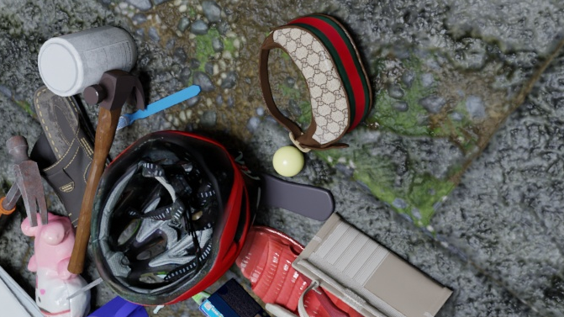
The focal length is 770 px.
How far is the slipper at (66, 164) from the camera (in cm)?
119.0
